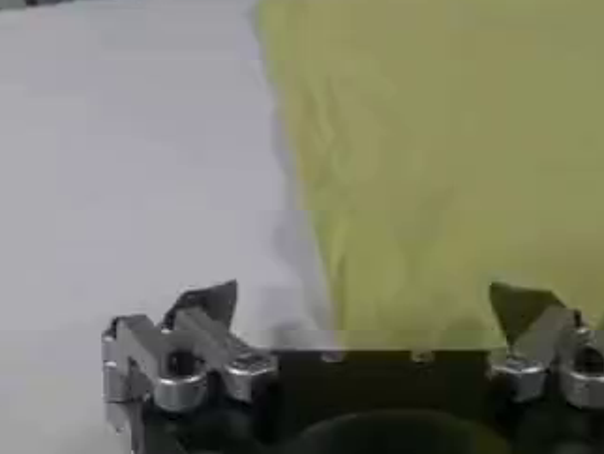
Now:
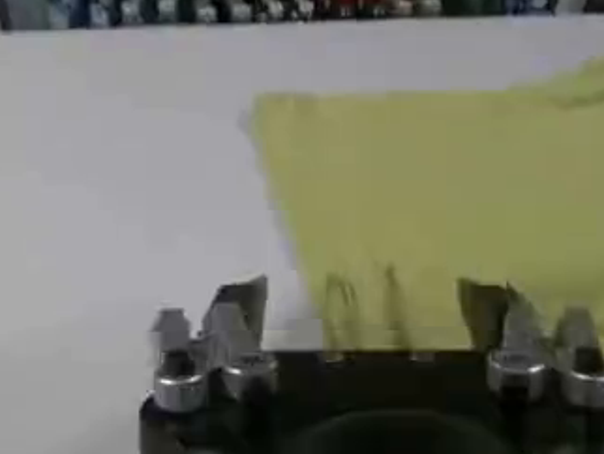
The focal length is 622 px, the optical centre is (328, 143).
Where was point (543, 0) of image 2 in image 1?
out of view
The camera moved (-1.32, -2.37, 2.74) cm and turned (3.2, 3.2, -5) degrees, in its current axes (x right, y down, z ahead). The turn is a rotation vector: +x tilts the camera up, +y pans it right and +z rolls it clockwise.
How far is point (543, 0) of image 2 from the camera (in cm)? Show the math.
In image 1: out of view, so can't triangulate
Depth by eye: about 145.6 cm
